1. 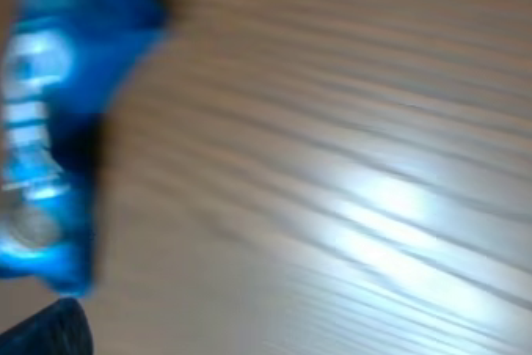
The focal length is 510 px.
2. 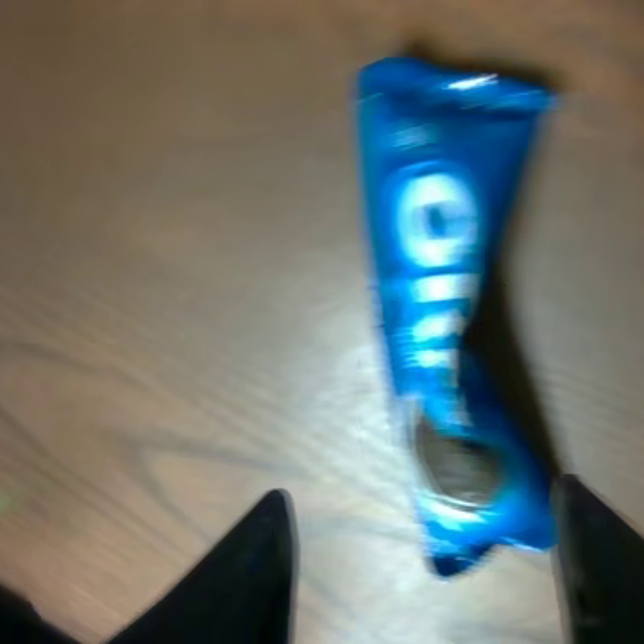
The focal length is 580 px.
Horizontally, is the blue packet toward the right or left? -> right
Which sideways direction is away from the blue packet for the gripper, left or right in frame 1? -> right
